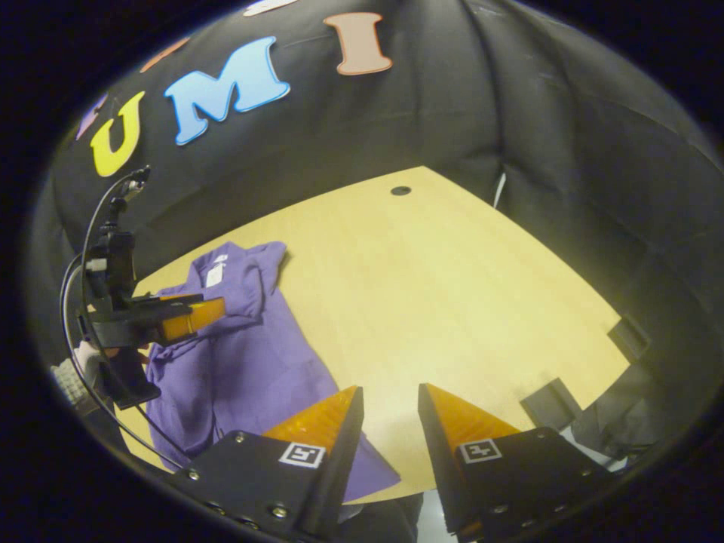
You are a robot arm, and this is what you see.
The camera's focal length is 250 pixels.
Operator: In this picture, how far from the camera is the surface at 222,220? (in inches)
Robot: About 26.1 inches from the camera.
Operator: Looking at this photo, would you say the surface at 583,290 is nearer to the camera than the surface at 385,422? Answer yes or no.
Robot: No.
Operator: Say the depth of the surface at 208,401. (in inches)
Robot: About 10.2 inches from the camera.
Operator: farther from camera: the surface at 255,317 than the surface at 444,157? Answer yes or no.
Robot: No.
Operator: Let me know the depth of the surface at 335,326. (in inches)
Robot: Looks like 13.5 inches.
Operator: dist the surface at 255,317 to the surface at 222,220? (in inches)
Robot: Around 19.3 inches, point to point.
